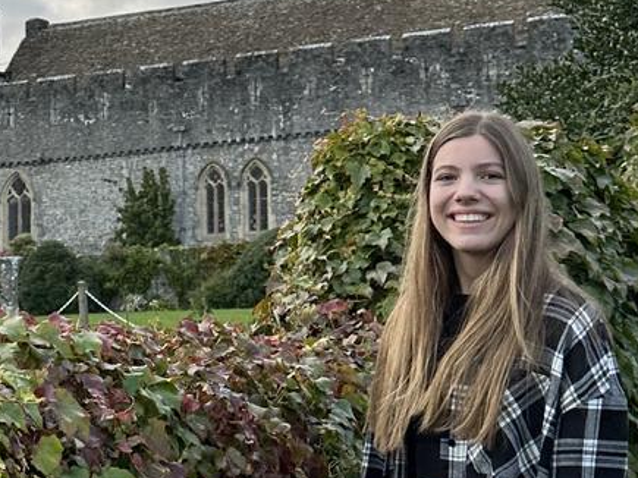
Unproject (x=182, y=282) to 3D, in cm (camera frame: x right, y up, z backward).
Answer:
(-347, -109, -3692)

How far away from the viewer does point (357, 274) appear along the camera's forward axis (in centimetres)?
475

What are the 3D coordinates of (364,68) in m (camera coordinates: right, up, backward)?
(1.21, 4.71, -41.10)

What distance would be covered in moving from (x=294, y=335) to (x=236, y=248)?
35.0 meters

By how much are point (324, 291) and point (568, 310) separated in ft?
7.07

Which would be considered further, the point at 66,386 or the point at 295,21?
the point at 295,21

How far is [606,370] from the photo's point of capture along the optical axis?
2702 millimetres

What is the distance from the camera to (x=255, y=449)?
315 cm

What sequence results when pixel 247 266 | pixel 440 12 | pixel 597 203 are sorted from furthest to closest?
pixel 440 12
pixel 247 266
pixel 597 203

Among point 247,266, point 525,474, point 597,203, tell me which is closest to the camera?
point 525,474

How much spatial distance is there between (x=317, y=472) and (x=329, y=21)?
1716 inches

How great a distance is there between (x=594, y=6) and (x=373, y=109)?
2874 centimetres

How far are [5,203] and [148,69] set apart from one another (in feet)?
22.3

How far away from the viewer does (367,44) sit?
41156mm

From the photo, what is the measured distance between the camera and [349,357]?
3.98 m

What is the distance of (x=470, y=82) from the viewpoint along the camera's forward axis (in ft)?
129

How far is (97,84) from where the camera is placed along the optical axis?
45.9 metres

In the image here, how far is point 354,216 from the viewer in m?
4.92

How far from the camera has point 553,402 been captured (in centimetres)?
269

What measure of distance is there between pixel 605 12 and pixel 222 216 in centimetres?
3251

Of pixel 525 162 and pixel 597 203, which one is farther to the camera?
pixel 597 203

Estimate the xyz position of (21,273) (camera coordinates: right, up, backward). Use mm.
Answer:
(-7942, -898, -38327)
